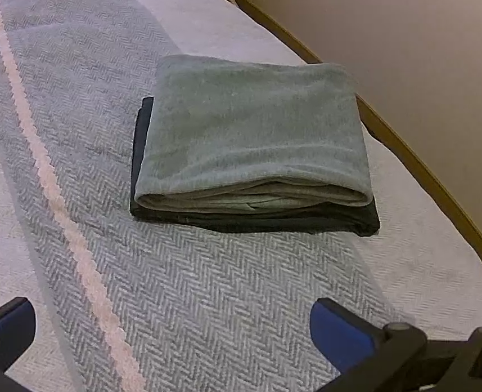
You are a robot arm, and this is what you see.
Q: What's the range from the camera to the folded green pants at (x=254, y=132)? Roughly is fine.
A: 54 cm
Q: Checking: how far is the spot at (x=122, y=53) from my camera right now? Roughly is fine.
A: 73 cm
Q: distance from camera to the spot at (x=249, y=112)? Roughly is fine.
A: 55 cm
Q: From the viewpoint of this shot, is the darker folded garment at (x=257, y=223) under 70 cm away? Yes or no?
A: yes
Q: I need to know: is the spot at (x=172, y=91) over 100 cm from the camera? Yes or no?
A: no
